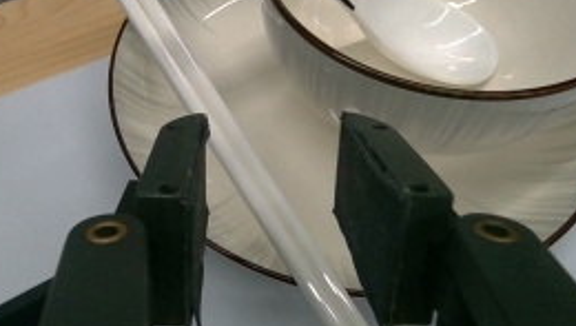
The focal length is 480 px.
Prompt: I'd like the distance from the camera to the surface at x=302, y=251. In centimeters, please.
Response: Roughly 13.5 cm

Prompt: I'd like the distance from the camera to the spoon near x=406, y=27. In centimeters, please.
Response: Roughly 18.2 cm

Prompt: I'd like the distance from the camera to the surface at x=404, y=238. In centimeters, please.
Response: Roughly 7.7 cm

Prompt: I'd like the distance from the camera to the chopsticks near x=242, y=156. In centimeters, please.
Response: Roughly 14.7 cm

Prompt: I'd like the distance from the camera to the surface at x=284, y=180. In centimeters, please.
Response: Roughly 17.8 cm

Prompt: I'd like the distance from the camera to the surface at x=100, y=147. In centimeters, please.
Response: Roughly 18.9 cm

